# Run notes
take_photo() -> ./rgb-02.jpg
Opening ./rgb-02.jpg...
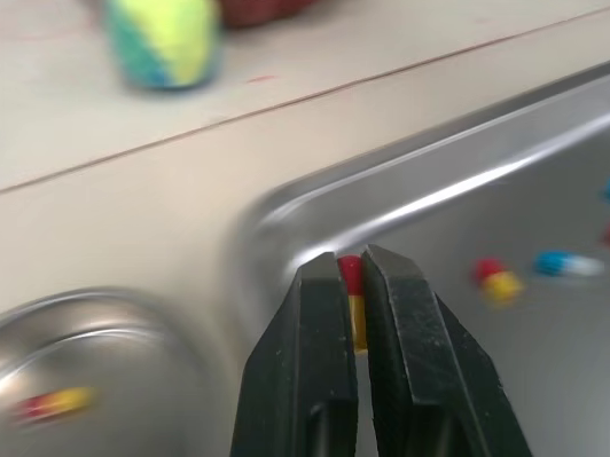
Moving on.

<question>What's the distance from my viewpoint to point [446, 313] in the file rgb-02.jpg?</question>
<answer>Close to 7.2 centimeters.</answer>
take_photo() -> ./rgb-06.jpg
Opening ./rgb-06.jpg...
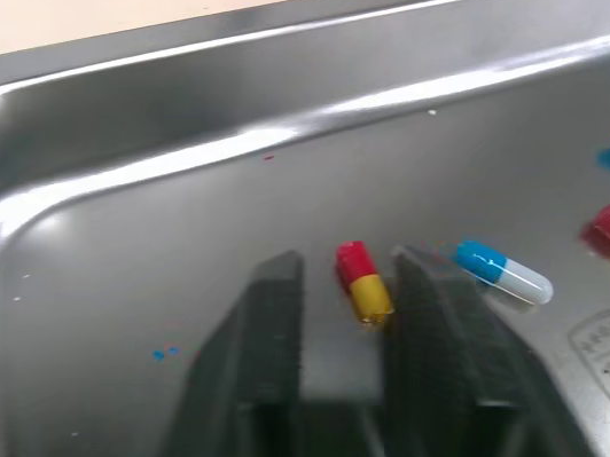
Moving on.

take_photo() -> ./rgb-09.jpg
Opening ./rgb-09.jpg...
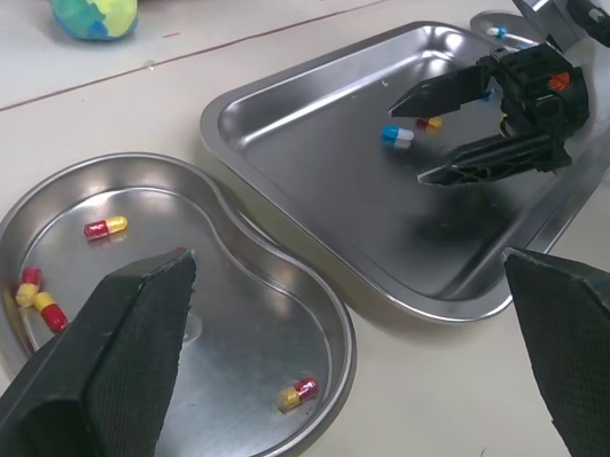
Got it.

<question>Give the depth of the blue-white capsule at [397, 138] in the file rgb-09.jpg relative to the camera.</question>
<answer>32.0 centimeters from the camera.</answer>
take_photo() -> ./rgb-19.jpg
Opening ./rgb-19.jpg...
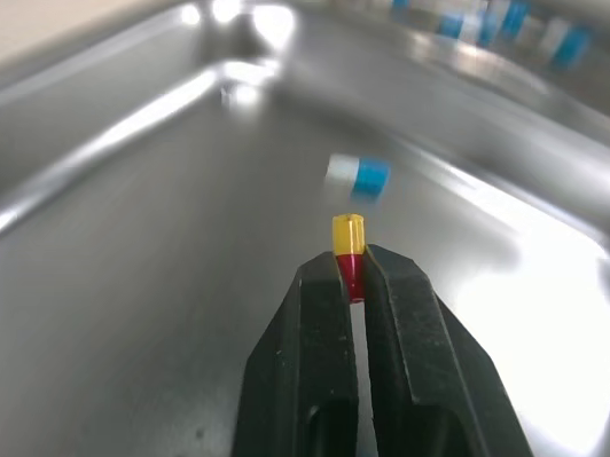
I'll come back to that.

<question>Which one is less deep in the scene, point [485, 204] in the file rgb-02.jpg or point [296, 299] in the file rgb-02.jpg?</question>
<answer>Point [296, 299] in the file rgb-02.jpg.</answer>
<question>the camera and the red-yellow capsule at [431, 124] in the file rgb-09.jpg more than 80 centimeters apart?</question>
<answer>Nope.</answer>
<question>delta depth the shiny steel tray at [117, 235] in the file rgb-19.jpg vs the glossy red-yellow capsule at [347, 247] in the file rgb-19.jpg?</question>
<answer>2.6 centimeters more distance.</answer>
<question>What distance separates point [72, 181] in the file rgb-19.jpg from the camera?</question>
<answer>13.5 centimeters, roughly.</answer>
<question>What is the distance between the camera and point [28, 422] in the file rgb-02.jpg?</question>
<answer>I'd say 15.7 centimeters.</answer>
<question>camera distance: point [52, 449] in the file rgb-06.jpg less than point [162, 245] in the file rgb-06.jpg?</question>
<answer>Yep.</answer>
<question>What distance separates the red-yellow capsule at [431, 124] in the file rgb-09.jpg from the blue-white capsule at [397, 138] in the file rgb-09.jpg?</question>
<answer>Around 4.1 centimeters.</answer>
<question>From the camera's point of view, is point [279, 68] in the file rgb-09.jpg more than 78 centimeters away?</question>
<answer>Nope.</answer>
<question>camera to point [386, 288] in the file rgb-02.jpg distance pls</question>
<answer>About 7.7 centimeters from the camera.</answer>
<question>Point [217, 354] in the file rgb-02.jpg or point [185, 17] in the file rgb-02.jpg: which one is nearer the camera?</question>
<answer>Going with point [217, 354] in the file rgb-02.jpg.</answer>
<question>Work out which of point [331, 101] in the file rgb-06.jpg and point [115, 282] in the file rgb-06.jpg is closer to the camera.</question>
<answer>Should be point [115, 282] in the file rgb-06.jpg.</answer>
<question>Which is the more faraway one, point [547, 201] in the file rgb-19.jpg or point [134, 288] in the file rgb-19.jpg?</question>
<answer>Point [547, 201] in the file rgb-19.jpg is more distant.</answer>
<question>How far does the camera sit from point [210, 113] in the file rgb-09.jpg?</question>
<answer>Depth: 27.6 centimeters.</answer>
